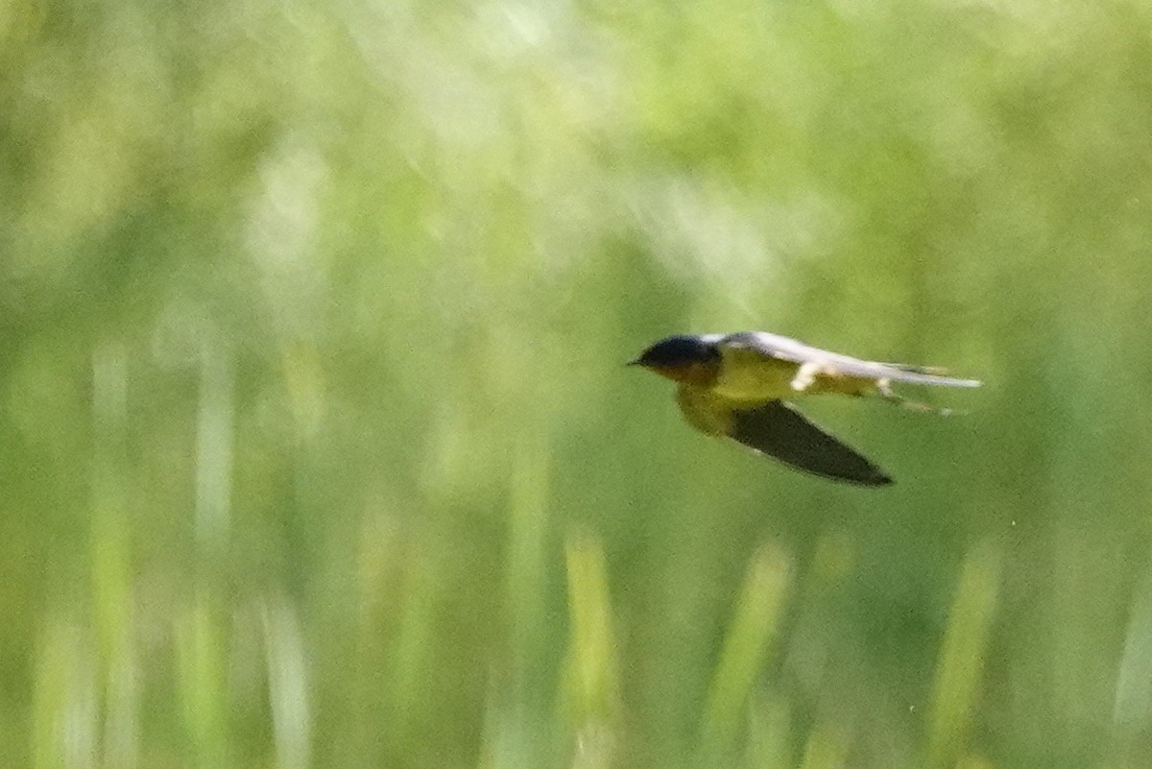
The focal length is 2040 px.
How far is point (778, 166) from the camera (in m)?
1.39
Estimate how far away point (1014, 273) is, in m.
1.38
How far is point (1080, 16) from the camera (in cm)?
136.3
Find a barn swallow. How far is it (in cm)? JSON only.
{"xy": [771, 380], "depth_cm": 97.4}
